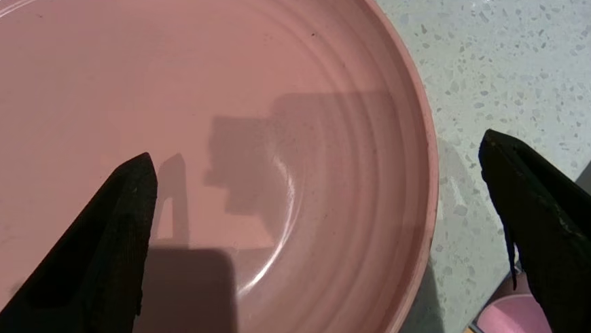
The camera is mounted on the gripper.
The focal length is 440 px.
[request] Tell me how far into the scene the surface at (56, 138) sits, measured from the camera. (in centimeters)
[reply] 15.8 centimeters
[request] Checking: how far is the surface at (336, 287) from my camera right now in centimeters?
[reply] 14.4 centimeters
[request] What's the distance from my viewpoint to the surface at (308, 164) in centimeters?
[reply] 16.4 centimeters
[request] So how far away from us is the surface at (357, 123) in this picture in centimeters?
[reply] 16.2 centimeters
[request] Is the surface at (59, 84) out past 6.7 centimeters from the camera? Reply YES or NO.
[reply] YES
